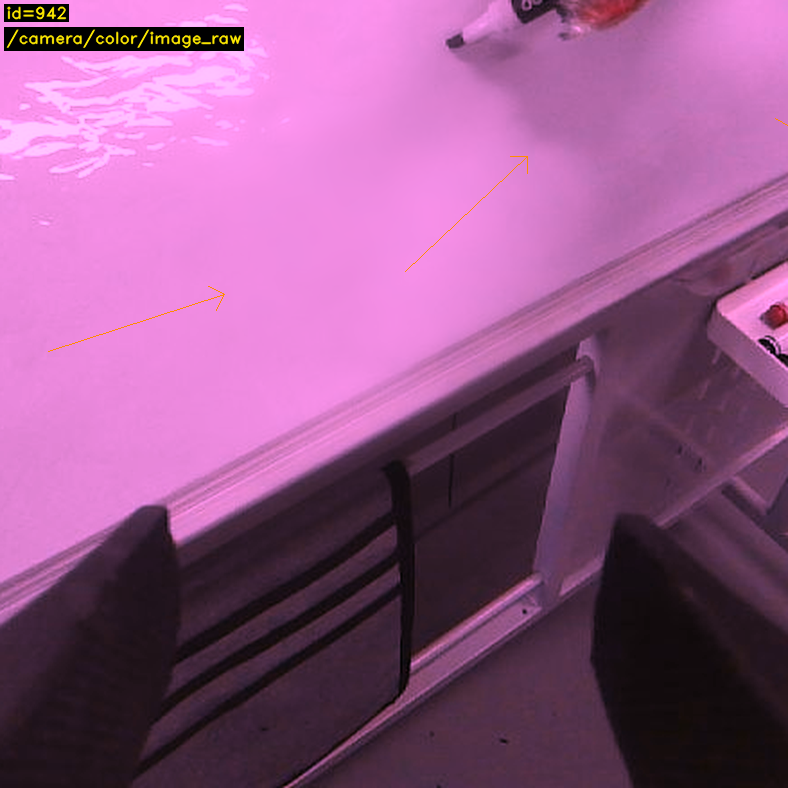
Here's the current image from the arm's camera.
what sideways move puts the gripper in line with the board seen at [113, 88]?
3.5 inches to the left
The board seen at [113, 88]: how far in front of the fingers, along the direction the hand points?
about 8.2 inches
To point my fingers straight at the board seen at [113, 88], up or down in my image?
up
